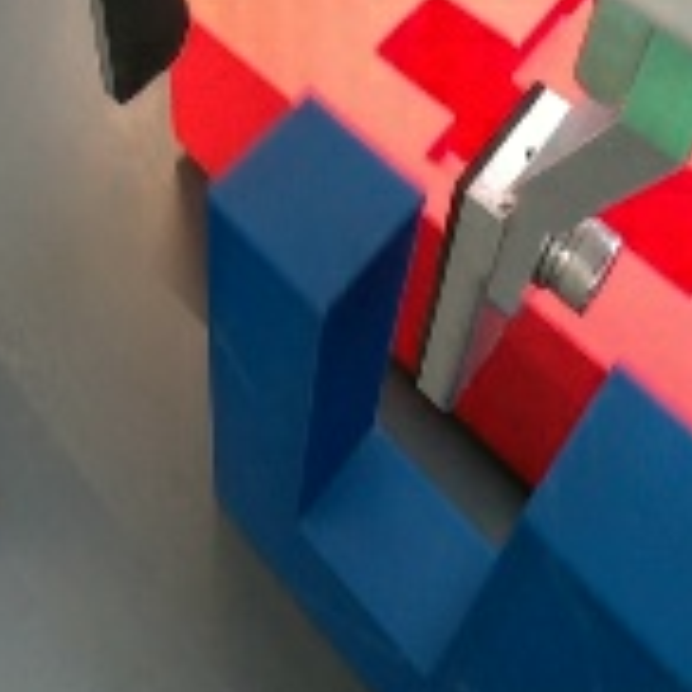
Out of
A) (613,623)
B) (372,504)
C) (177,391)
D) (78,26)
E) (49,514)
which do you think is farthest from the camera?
(78,26)

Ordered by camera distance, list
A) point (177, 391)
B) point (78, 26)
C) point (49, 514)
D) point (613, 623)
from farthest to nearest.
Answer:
1. point (78, 26)
2. point (177, 391)
3. point (49, 514)
4. point (613, 623)

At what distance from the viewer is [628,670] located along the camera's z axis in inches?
4.55

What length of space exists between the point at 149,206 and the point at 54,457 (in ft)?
0.266

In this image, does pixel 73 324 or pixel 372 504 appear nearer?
pixel 372 504

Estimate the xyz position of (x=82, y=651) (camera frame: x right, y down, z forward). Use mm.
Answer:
(-72, 63, 194)

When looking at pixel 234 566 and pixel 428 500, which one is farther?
pixel 234 566

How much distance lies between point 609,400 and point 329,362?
48 mm

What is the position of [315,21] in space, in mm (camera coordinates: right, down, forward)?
(-10, -77, 234)

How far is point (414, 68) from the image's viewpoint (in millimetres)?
259

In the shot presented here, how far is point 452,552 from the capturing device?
0.183 metres

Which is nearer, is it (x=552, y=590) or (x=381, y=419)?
(x=552, y=590)

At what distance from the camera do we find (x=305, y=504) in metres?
0.178

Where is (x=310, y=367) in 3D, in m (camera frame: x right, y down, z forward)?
(-0.007, 0.003, 0.139)

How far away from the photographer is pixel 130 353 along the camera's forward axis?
236 millimetres

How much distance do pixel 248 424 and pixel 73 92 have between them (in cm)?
16.7

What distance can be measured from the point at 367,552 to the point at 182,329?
0.095 m

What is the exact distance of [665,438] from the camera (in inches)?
4.92

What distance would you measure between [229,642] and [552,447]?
0.098 meters

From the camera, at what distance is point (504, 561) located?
0.411 feet

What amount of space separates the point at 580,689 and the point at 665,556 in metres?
0.024

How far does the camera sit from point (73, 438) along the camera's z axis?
220 millimetres

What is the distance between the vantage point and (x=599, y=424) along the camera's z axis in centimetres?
12.5
